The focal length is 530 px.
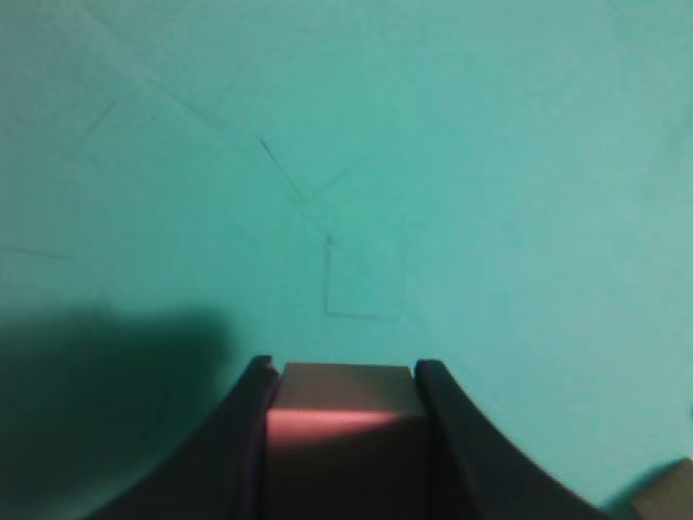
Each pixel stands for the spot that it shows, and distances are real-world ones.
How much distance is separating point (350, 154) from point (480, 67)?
0.211ft

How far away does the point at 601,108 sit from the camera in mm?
221

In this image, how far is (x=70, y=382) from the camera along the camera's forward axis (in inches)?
8.34

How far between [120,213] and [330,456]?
5.88 inches

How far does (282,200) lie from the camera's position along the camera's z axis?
21.3cm

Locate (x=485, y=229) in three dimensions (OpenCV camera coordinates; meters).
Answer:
(0.056, -0.005, 0.219)

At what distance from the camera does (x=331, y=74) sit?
216 mm

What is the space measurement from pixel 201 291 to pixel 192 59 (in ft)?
0.304

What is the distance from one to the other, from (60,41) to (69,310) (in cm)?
10.5

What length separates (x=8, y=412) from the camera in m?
0.211

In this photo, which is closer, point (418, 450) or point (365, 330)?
point (418, 450)

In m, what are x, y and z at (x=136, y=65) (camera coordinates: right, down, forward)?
(-0.084, -0.069, 0.212)

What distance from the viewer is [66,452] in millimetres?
212

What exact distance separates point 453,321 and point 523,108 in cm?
9.2

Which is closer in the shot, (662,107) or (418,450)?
(418,450)

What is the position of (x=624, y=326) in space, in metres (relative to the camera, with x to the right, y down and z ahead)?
(0.113, 0.035, 0.221)

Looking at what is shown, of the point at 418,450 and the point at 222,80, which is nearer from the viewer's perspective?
the point at 418,450

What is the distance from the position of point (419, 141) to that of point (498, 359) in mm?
95

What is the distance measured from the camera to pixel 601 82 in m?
0.221

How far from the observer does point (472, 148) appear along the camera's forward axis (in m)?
0.219

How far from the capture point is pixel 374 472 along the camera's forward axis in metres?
0.098
